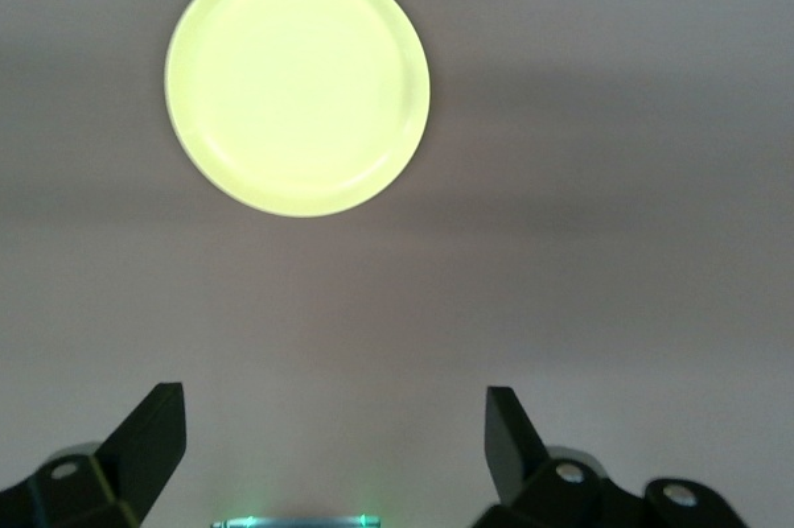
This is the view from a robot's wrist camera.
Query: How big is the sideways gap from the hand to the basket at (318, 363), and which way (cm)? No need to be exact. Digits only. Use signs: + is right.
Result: No basket in this image
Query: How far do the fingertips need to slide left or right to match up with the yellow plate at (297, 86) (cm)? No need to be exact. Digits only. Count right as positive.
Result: -4
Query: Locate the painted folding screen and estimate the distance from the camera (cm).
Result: Not visible
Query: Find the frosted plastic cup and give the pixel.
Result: Not in view
